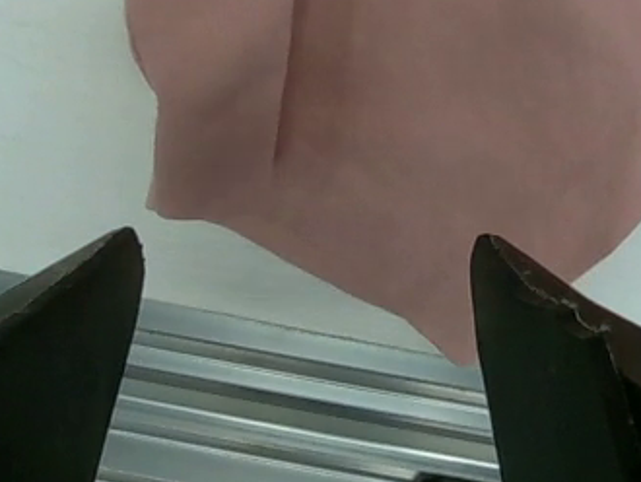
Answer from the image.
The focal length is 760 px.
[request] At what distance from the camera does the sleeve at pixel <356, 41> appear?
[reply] 20.7 centimeters
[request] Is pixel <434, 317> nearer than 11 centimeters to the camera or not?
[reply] no
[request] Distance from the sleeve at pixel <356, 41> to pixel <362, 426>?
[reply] 14.3 centimeters
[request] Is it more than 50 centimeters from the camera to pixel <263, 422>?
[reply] no
